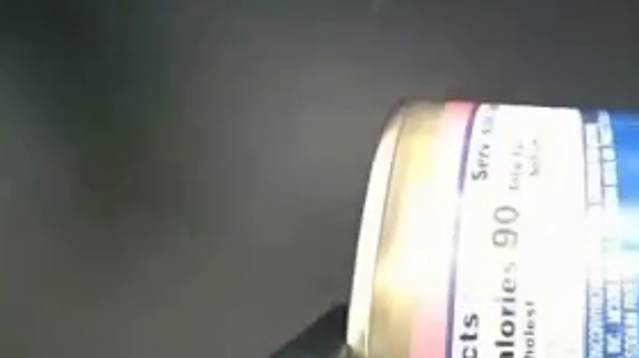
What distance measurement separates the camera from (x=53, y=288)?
0.24 m

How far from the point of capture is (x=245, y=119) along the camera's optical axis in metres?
0.22

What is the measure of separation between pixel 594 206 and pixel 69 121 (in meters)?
0.18

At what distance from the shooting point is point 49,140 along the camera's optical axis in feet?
0.79

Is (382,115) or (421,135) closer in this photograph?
(421,135)

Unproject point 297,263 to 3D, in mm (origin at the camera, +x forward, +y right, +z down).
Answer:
(217, -5, 24)

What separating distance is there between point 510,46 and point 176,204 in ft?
0.35

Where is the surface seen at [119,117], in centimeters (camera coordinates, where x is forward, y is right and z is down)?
(23.3, -5.7, -1.8)

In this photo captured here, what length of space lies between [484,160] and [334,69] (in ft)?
0.39

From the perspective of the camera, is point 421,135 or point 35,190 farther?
point 35,190

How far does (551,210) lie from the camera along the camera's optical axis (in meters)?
0.09

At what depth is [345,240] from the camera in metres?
0.21

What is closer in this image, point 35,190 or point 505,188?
point 505,188

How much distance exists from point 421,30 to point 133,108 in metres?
0.09

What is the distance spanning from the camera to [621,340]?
0.08m

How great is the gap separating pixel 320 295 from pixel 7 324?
99 millimetres

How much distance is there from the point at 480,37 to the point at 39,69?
0.431 feet

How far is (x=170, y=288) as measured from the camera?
228 mm

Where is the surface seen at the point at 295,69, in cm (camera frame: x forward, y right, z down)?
(21.7, -0.6, -3.1)

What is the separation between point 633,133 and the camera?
100mm

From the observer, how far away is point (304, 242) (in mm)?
216
